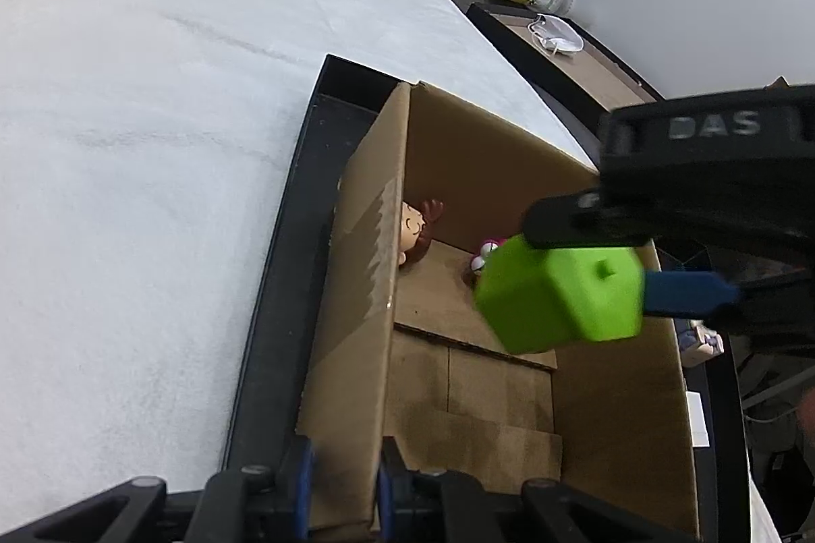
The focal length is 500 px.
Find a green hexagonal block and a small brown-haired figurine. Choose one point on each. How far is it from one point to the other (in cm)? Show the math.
Green hexagonal block: at (540, 301), depth: about 15.5 cm
Small brown-haired figurine: at (417, 224), depth: about 24.5 cm
Difference across the image: about 5.1 cm
Depth difference = 24.5 - 15.5 = 9.0 cm
Distance = sqrt(difference across the image^2 + depth difference^2) = sqrt(5.1^2 + 9.0^2) = 10.3 cm
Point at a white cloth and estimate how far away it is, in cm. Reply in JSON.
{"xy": [57, 139], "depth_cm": 23.8}
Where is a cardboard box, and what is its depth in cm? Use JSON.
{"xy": [596, 416], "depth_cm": 22.6}
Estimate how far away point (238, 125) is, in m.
0.29
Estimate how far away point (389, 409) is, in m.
0.23
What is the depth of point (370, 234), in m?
0.18
